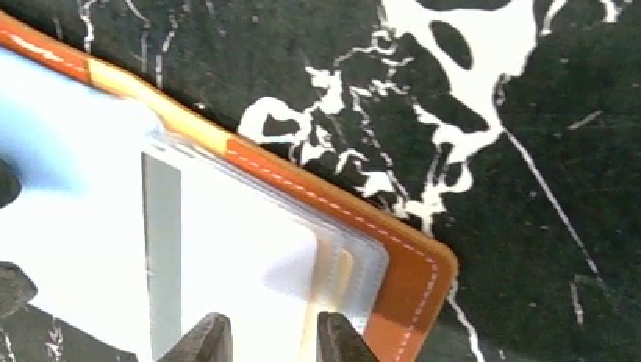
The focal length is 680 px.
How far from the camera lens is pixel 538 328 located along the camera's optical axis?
0.137 meters

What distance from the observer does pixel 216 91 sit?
0.154 m

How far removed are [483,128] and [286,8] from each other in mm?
44

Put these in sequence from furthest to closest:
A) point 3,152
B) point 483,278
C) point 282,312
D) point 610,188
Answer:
1. point 3,152
2. point 282,312
3. point 483,278
4. point 610,188

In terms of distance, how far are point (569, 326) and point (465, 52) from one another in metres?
0.058

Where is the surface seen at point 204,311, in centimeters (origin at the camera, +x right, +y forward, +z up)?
(-3.3, 18.9, -3.7)

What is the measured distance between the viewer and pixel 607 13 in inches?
4.07

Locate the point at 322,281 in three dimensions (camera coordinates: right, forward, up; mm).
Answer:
(0, 159, -24)

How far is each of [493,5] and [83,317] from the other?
17.9cm

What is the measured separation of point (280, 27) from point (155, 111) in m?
0.046

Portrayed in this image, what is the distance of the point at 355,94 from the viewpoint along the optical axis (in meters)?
0.134

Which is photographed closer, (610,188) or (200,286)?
(610,188)

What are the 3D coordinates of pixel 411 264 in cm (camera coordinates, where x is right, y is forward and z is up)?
(2.0, 14.6, -1.8)

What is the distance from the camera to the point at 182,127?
0.164 meters

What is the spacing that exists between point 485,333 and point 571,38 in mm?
67

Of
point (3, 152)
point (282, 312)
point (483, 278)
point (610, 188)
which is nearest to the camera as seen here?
point (610, 188)

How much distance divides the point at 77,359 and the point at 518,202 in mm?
215

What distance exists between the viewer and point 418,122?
0.130 meters

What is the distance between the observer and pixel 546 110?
11.5 cm

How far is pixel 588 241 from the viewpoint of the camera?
0.122 metres

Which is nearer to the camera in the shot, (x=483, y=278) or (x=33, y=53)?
(x=483, y=278)

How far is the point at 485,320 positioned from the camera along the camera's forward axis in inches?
5.67

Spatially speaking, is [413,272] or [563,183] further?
[413,272]
